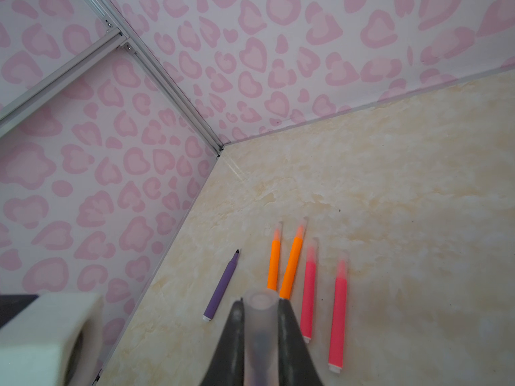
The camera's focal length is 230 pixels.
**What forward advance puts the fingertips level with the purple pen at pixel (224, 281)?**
approx. 232 millimetres

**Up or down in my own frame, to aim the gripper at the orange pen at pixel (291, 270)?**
down

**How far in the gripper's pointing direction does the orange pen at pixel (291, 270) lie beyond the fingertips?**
approx. 195 millimetres

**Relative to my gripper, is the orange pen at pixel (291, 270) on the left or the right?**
right

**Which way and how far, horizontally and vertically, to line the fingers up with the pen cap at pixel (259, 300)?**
right by 1 millimetre, up by 11 millimetres

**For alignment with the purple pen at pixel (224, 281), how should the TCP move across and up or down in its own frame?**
left by 60 millimetres, down by 243 millimetres

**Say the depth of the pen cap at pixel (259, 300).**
approx. 87 millimetres

